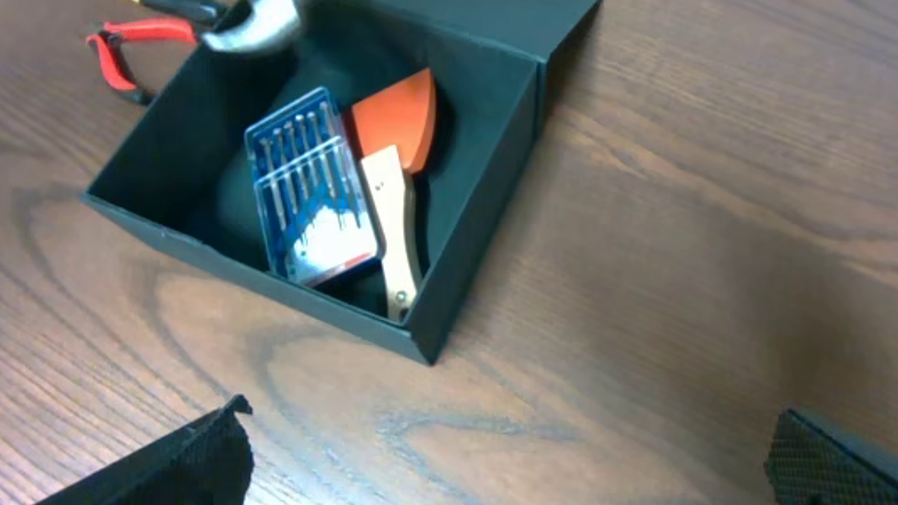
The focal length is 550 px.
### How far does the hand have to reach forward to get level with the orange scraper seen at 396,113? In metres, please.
0.298

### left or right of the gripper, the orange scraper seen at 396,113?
left

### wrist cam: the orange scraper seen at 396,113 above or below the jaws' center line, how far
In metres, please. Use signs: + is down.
-0.006

